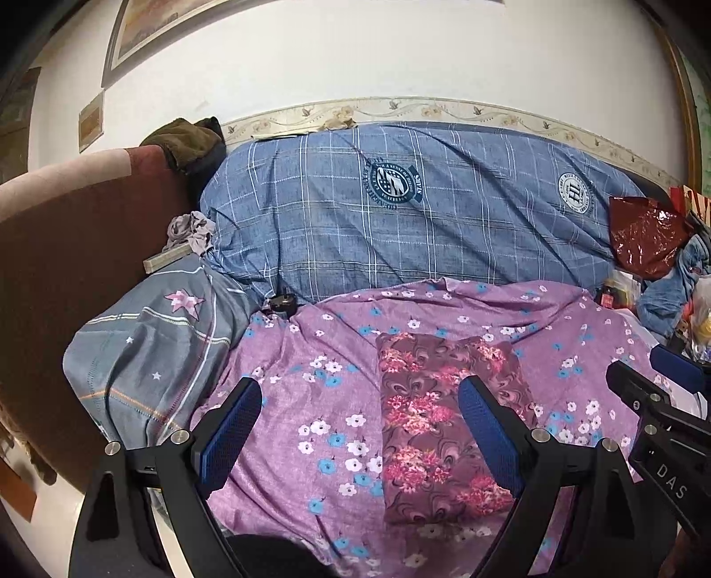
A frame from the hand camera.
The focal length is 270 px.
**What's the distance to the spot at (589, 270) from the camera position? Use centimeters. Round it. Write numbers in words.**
fifty-nine centimetres

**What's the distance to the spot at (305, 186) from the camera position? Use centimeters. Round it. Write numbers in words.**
sixty-four centimetres

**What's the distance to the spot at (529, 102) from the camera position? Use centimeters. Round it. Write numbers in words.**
sixty-seven centimetres

